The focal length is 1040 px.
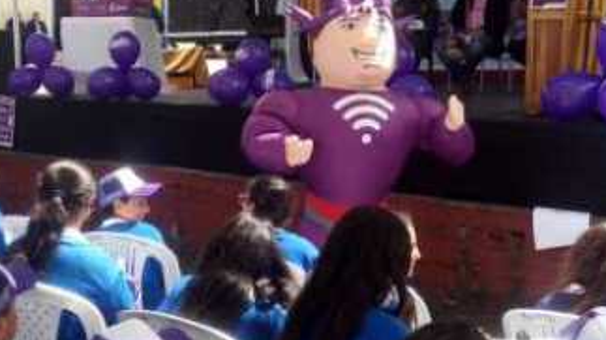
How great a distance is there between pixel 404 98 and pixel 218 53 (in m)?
11.6

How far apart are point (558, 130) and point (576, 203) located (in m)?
0.39

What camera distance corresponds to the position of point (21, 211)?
26.7ft

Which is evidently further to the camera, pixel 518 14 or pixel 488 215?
pixel 518 14

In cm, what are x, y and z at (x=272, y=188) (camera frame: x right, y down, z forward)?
(-11, 7, 393)

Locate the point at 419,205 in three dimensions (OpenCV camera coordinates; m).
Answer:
(0.65, 0.20, 5.87)

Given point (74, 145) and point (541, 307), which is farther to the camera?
point (74, 145)

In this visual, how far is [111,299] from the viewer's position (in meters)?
3.40

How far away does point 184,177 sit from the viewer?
276 inches

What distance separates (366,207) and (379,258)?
0.20 meters

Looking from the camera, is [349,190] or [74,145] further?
[74,145]

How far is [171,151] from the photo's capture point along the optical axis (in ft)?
24.0

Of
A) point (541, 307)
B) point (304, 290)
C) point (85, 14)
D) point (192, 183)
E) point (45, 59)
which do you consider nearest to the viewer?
point (304, 290)

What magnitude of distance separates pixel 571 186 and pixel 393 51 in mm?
1200

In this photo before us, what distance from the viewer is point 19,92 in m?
8.24

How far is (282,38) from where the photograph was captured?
36.3 feet

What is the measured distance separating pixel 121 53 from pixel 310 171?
309 cm

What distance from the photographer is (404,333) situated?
2.71 m

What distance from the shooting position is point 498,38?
8496 mm

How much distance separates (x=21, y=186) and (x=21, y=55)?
4.51 feet

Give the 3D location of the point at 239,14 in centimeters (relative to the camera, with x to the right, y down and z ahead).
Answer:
(-90, -221, 1468)

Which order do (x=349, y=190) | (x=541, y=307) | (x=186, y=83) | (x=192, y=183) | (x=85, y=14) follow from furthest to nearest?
1. (x=186, y=83)
2. (x=85, y=14)
3. (x=192, y=183)
4. (x=349, y=190)
5. (x=541, y=307)

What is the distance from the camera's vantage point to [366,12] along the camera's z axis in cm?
505
